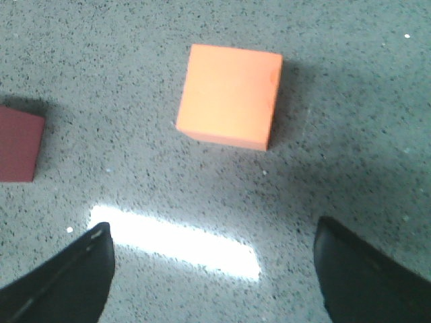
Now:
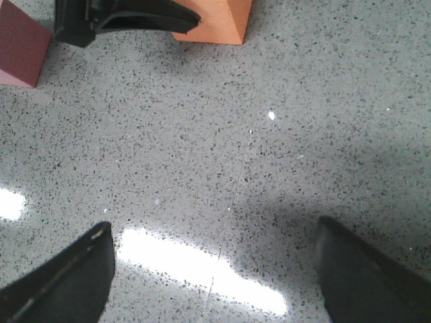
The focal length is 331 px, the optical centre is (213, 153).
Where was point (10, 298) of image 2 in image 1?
on the gripper
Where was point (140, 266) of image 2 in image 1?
out of view
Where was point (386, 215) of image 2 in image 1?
out of view
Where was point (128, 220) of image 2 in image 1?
out of view
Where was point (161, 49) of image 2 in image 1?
[176, 148]
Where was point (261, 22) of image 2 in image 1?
[286, 127]
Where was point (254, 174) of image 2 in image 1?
[284, 295]
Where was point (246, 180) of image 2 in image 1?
[276, 300]
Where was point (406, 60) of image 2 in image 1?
out of view
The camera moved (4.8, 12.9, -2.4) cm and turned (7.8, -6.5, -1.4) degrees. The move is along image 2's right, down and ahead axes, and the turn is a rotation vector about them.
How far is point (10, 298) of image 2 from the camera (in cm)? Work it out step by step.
Same point in image 1: it moves with the camera, so can't triangulate
Estimated depth ≈ 7.0 cm
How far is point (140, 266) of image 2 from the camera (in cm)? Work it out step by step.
Same point in image 1: out of view, so can't triangulate
Estimated depth ≈ 26.5 cm
